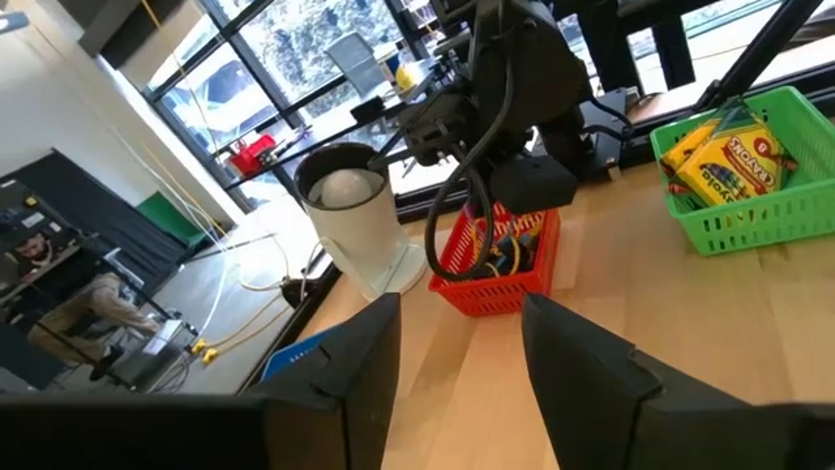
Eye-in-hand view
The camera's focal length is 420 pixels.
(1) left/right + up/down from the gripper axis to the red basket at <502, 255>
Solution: 6.8 cm to the right, 9.9 cm down
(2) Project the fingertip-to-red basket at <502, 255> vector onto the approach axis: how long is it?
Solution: about 28.5 cm
